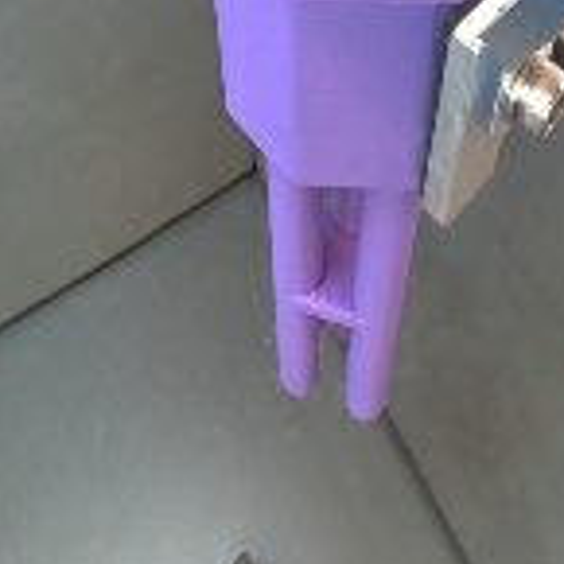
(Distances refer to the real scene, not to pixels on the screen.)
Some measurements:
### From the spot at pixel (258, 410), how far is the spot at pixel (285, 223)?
27.4 cm or so.

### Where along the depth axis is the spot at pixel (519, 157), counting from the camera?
Depth: 37.1 cm.

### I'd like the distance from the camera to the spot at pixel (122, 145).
46.9 cm from the camera.

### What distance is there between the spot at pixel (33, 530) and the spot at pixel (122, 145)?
Close to 21.0 cm.

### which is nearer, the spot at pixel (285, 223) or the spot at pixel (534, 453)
That's the spot at pixel (285, 223).

